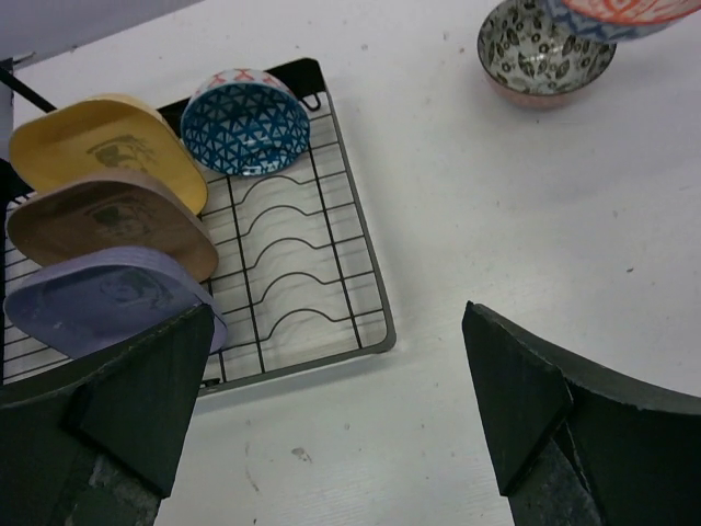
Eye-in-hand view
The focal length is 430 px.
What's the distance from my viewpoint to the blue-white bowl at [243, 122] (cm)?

It's 44.0 centimeters away.

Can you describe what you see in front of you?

A dark wire dish rack sits on a scuffed white surface, holding yellow, brown and lavender plates and a blue patterned bowl. More patterned bowls are at the top right. My two dark gripper fingers reach in from the bottom corners, with nothing between them.

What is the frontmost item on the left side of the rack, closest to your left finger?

A lavender plate

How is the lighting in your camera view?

Somewhat dim, but clear enough

